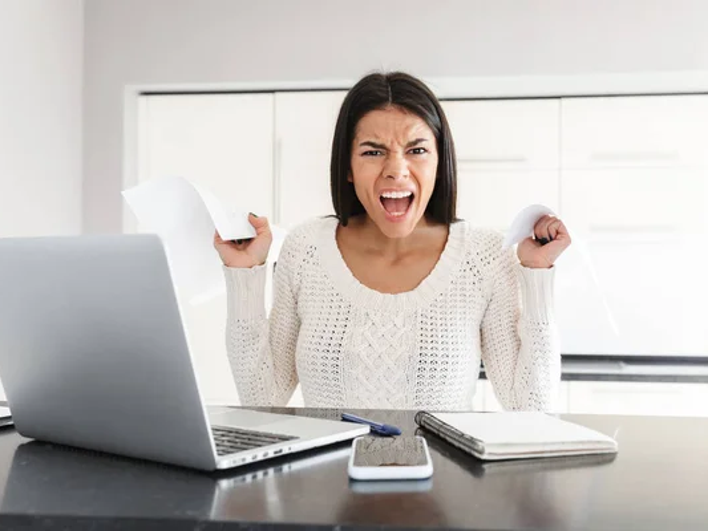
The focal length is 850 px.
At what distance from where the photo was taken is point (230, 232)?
54.1 inches

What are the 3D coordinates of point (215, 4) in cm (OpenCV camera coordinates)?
(-51, -97, 315)

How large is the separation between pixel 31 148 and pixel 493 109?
1.64m

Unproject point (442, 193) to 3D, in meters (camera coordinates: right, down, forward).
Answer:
(0.18, -0.14, 1.70)

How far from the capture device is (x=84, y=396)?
0.87 meters

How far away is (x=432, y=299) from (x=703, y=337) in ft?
6.12

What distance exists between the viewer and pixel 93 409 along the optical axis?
867 mm

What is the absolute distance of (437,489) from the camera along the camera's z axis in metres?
0.73

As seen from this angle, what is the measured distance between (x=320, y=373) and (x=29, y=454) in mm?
755

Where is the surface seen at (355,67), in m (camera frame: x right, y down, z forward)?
(0.00, -0.71, 3.06)

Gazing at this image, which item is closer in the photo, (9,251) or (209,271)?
(9,251)

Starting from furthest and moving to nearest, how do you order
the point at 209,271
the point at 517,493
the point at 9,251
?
the point at 209,271 > the point at 9,251 > the point at 517,493

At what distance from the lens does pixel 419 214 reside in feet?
5.28

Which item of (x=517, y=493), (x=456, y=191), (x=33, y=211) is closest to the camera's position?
(x=517, y=493)

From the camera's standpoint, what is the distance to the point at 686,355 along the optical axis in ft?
10.2

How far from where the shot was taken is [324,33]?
10.1 ft

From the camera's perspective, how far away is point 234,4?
314 centimetres

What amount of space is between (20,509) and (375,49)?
2607 mm

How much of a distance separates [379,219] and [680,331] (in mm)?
1889

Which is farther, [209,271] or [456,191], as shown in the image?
[456,191]

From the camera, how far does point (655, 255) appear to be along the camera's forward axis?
10.1ft

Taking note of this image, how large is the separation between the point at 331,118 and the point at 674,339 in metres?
1.49

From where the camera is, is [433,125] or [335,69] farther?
[335,69]
